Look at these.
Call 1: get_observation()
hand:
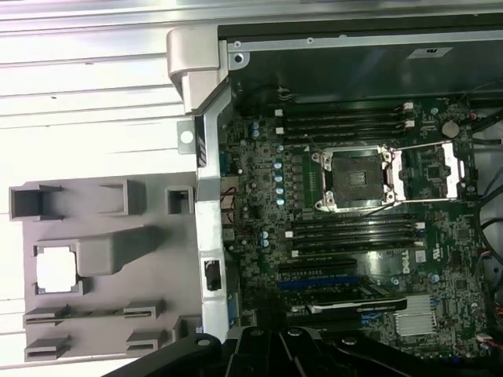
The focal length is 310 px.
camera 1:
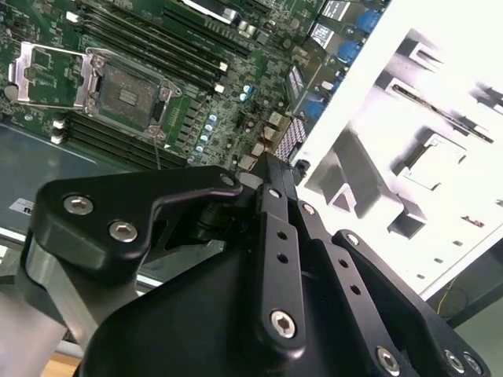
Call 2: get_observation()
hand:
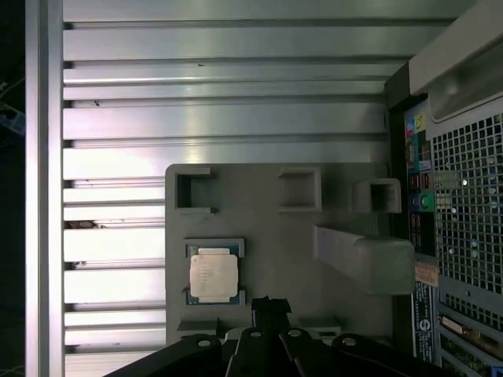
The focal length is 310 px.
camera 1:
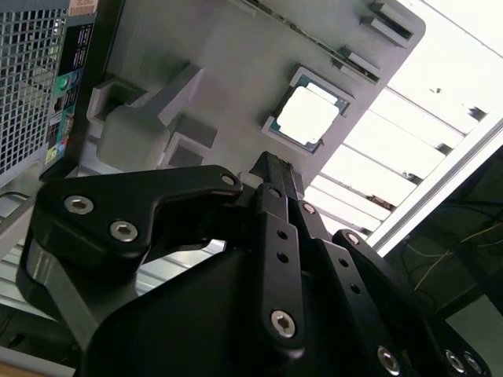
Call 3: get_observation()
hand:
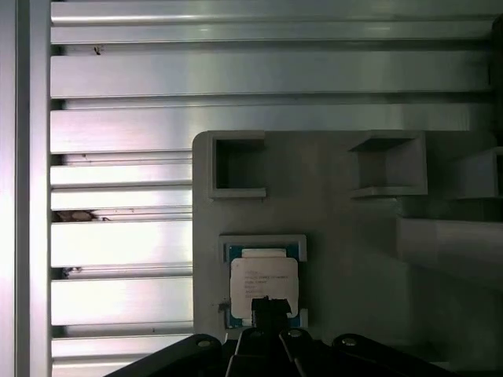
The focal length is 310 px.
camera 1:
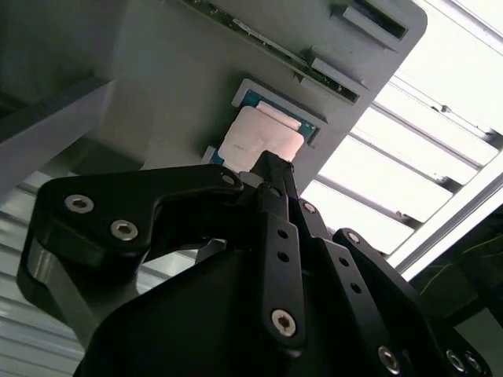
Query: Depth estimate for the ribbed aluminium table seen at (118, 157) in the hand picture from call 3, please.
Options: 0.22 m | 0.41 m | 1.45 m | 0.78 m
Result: 0.22 m
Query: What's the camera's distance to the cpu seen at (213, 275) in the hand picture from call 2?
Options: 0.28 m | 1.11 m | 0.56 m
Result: 0.28 m
